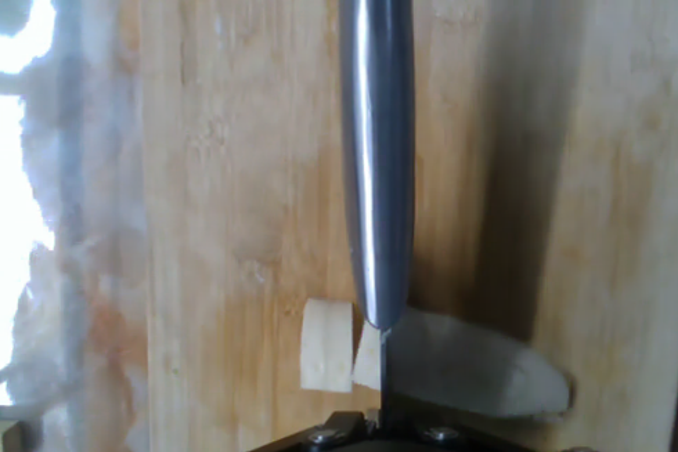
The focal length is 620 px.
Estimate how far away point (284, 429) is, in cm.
28.2
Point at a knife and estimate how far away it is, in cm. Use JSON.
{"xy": [374, 165], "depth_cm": 14.3}
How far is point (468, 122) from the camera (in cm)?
25.7
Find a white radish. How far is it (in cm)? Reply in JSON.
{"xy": [461, 366], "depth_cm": 26.6}
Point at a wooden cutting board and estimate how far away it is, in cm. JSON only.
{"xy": [226, 180], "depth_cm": 26.2}
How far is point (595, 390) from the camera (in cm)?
27.7
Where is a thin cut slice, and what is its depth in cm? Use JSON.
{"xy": [323, 344], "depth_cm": 26.1}
